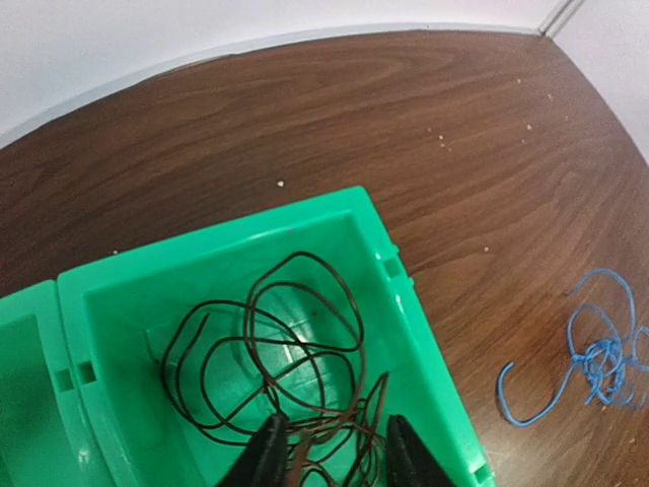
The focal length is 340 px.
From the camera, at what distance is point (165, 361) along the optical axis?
0.157 meters

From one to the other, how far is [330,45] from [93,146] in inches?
8.66

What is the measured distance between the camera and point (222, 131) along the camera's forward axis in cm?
21.7

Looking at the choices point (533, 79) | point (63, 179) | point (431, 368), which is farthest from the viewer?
point (533, 79)

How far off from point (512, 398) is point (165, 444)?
215 millimetres

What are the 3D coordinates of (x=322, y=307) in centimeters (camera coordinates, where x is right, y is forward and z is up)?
(-0.5, 18.3, -2.9)

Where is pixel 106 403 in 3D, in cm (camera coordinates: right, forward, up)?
(-7.1, 8.4, -4.7)

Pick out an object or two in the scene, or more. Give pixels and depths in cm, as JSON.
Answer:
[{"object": "green bin", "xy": [426, 355], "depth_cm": 11.5}]

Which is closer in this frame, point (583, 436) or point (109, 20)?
point (109, 20)

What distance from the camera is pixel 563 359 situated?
0.223m

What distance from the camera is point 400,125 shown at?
0.845ft

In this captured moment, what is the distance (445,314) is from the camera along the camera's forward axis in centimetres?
21.0

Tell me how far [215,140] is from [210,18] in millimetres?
130

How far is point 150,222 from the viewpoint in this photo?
18.4cm

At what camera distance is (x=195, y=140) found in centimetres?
20.9

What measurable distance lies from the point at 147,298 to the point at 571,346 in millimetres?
296

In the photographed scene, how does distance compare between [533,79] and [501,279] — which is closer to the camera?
[501,279]

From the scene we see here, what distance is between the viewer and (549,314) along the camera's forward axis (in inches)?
9.19
